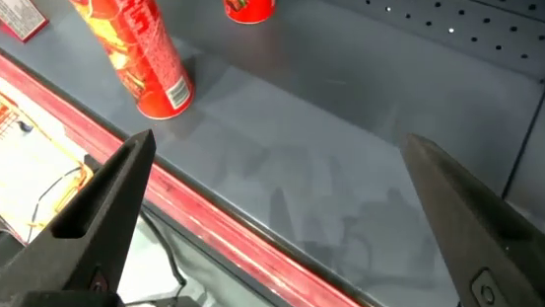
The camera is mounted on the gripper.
<question>Determine the distance from the red strip at pixel (x=228, y=233) to point (x=227, y=186). No need to be exact. Tell me briefly.</question>
<answer>roughly 2 in</answer>
<question>Determine the distance from point (x=509, y=62) to point (x=31, y=269). No need to be exact. Tell me briefly.</question>
<answer>roughly 18 in</answer>
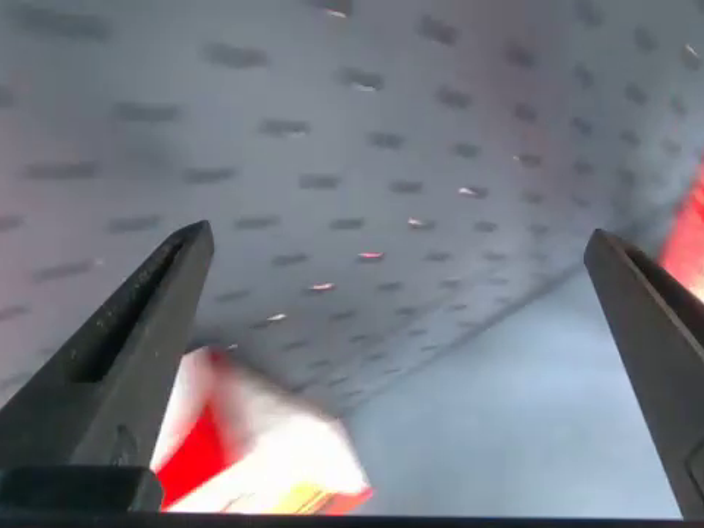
<question>Determine the distance from point (x=594, y=110) to point (x=150, y=399). No need to be exact. Tell me briefly.</question>
<answer>roughly 7 in</answer>
